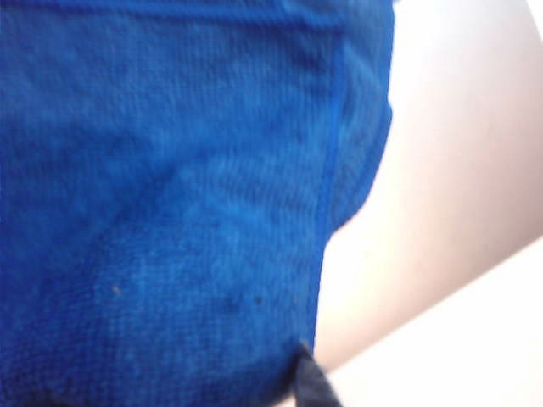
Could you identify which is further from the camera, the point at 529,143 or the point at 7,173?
the point at 529,143

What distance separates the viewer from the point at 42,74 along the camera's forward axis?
0.12 m

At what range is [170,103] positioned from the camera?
0.415 feet

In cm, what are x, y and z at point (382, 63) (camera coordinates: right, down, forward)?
(3.9, -5.3, 14.6)

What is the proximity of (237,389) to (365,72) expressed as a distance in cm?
10.7

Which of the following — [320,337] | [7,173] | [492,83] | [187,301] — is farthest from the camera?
[492,83]

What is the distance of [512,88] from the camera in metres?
0.17

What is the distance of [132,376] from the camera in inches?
3.56

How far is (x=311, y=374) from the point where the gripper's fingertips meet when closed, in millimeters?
19

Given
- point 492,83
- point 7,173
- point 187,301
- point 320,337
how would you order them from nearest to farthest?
point 187,301 → point 7,173 → point 320,337 → point 492,83

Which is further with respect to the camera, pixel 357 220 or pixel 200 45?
pixel 357 220

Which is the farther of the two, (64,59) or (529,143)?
(529,143)

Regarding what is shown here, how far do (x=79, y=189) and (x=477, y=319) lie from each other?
18.0 cm

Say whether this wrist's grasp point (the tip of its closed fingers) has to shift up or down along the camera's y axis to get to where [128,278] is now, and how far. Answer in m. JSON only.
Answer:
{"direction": "up", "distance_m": 0.019}

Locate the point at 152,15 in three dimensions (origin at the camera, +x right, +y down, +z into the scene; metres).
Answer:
(-0.040, -0.060, 0.123)

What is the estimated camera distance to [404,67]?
15.6 centimetres

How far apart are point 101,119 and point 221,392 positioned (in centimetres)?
9.0

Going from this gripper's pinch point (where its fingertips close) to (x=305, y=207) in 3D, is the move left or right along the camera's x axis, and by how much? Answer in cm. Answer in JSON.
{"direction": "right", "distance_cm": 1.8}

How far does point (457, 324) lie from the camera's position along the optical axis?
18.2 centimetres

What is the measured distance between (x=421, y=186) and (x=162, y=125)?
0.10 metres

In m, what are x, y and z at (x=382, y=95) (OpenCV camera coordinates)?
(0.039, -0.041, 0.146)

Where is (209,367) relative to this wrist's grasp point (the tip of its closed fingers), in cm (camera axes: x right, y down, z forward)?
(-0.8, 0.3, 0.2)

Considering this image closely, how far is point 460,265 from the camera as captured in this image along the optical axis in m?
0.16

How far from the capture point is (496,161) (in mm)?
167

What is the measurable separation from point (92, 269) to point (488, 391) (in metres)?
0.19

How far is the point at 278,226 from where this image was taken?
11.9 cm

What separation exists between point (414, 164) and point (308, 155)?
0.05m
